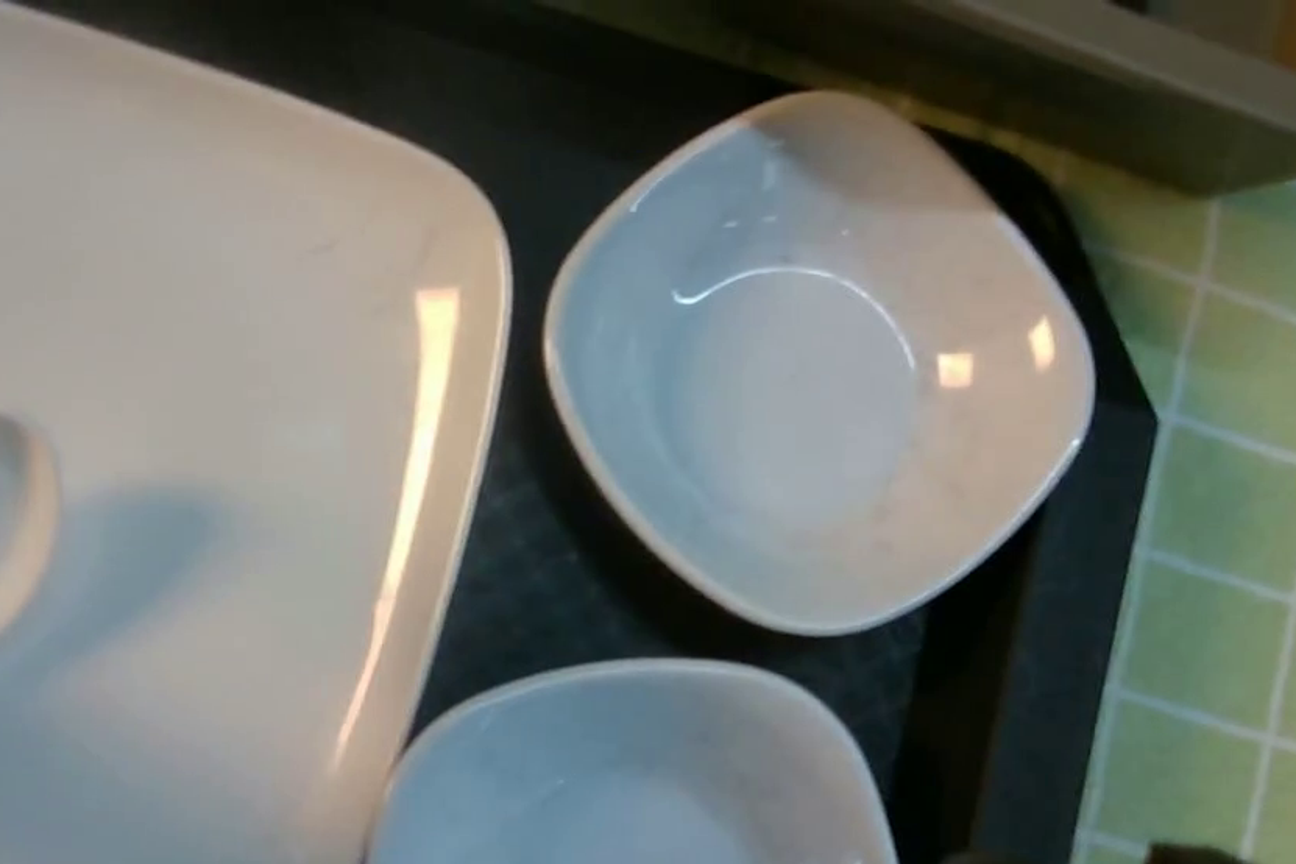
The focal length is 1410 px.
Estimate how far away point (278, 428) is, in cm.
35.3
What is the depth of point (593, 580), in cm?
36.1
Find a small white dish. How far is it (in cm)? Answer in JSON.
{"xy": [819, 361], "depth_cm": 37.6}
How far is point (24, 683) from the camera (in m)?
0.337
